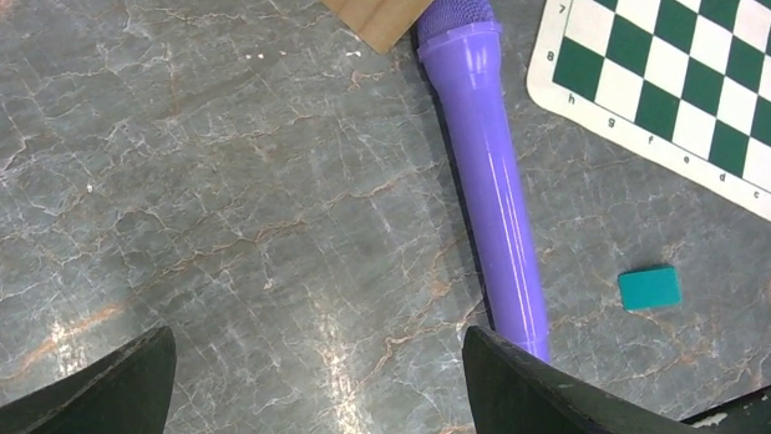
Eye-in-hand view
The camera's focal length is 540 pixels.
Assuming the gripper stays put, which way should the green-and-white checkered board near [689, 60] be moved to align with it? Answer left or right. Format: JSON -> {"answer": "left"}
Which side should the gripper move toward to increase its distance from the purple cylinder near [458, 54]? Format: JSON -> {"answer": "left"}
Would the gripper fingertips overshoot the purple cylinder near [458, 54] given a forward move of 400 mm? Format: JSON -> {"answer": true}
